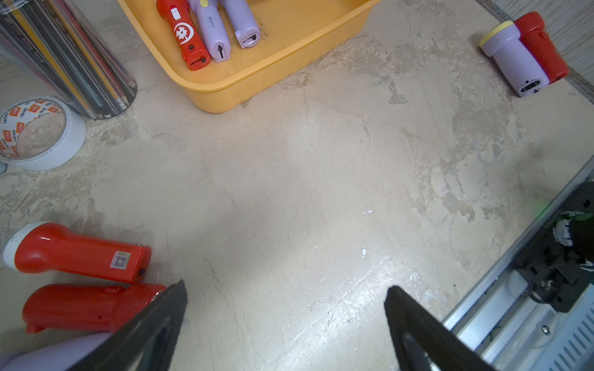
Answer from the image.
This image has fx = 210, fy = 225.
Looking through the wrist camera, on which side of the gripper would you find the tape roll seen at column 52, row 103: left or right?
left
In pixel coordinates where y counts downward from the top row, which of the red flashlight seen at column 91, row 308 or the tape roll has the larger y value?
the red flashlight
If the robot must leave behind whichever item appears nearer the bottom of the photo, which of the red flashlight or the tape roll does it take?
the tape roll
